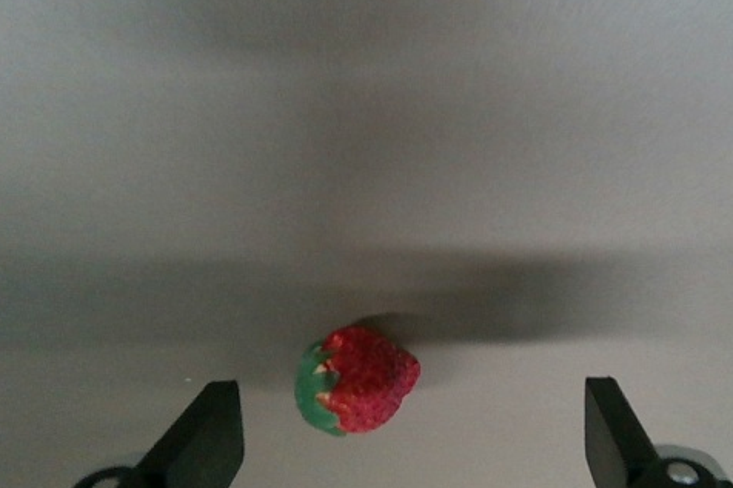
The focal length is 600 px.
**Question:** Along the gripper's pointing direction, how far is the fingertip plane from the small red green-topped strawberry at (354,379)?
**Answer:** 1 cm

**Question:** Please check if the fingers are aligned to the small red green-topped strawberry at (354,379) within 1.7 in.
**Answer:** yes

